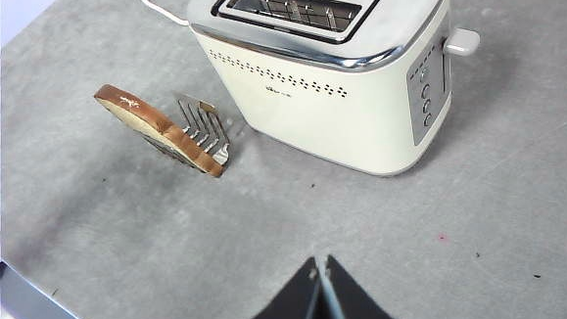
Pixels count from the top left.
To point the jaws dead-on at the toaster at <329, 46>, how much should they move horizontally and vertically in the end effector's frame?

right: 0.7 cm / up: 4.5 cm

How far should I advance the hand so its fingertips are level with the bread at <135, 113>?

34.7 cm

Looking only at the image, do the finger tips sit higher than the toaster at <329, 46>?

no

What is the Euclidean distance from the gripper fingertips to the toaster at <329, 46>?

27.8 cm

